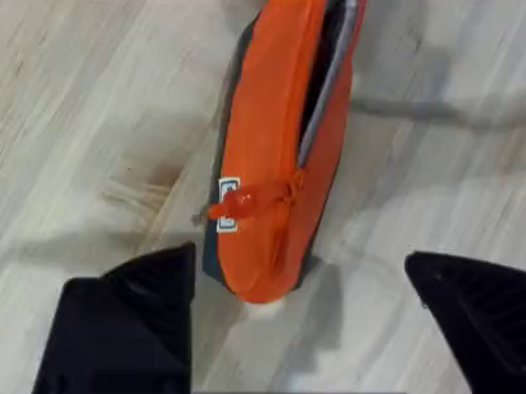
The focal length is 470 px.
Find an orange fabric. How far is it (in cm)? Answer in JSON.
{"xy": [261, 250], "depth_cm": 28.5}
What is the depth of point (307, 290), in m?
0.366
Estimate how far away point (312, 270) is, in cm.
36.8
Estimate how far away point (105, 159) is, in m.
0.357
